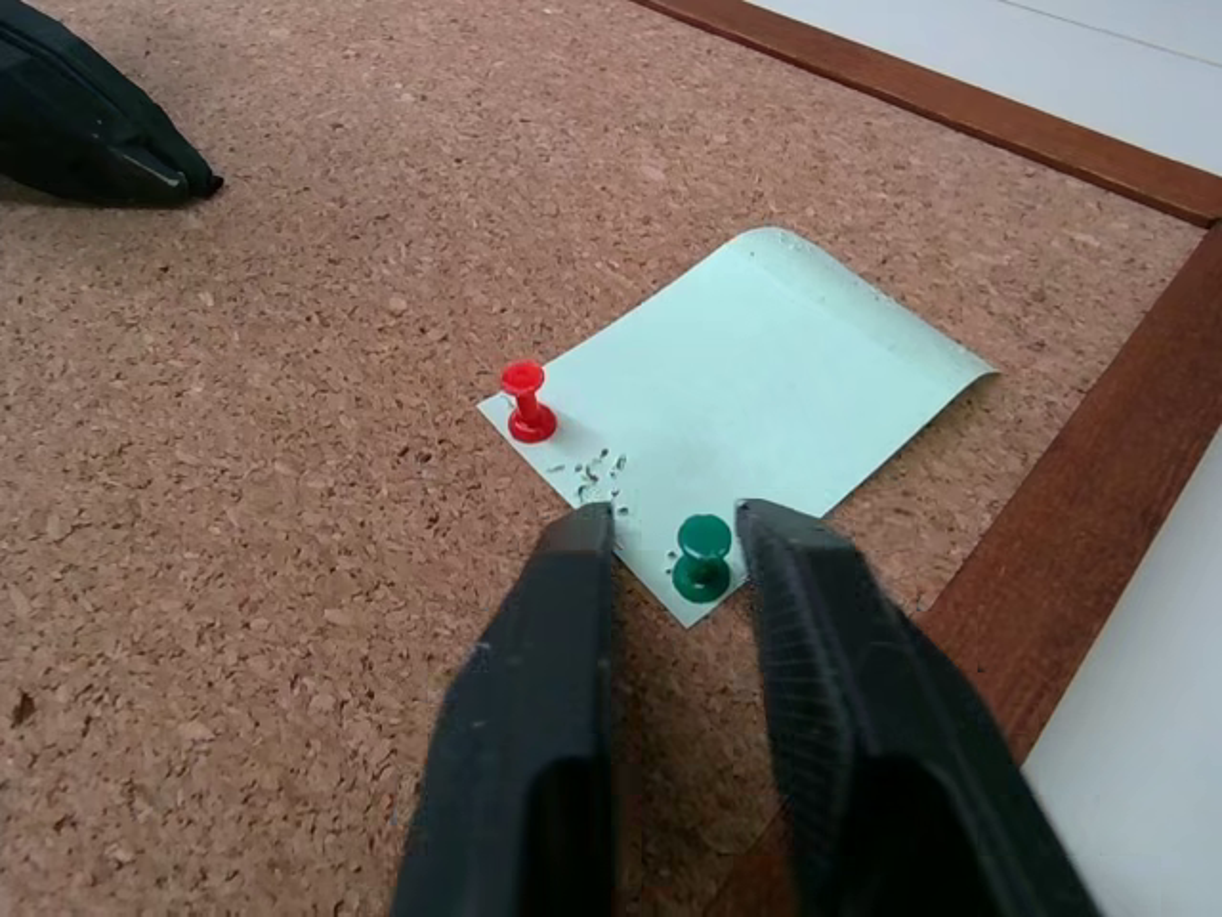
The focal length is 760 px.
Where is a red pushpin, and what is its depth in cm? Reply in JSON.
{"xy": [531, 421], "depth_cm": 11.7}
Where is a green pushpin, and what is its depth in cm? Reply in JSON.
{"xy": [701, 572], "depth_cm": 10.0}
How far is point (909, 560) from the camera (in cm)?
10.5
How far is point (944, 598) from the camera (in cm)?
10.1
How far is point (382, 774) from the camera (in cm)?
8.8
